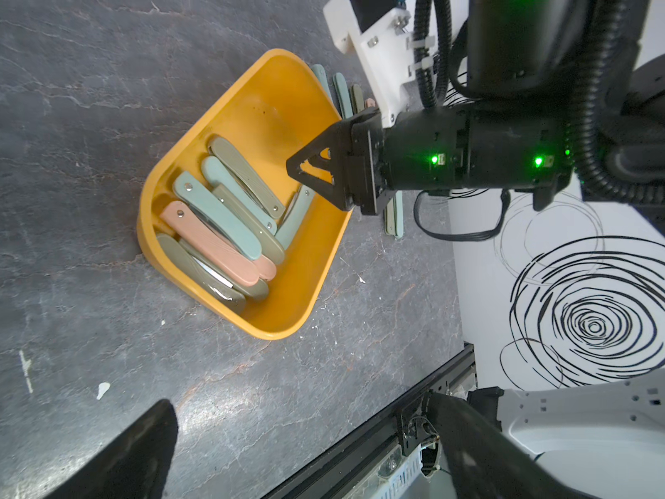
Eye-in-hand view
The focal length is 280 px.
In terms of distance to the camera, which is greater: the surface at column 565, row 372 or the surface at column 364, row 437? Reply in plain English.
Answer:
The surface at column 565, row 372 is further.
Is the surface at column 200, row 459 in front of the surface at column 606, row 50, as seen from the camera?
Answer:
No
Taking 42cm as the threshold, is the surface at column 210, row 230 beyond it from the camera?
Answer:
No
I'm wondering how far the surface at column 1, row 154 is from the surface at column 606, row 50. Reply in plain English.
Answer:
Around 34cm, point to point.
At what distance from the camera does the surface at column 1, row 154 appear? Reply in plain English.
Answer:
Depth: 16cm.
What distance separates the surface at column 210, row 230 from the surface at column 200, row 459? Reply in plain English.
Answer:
18cm
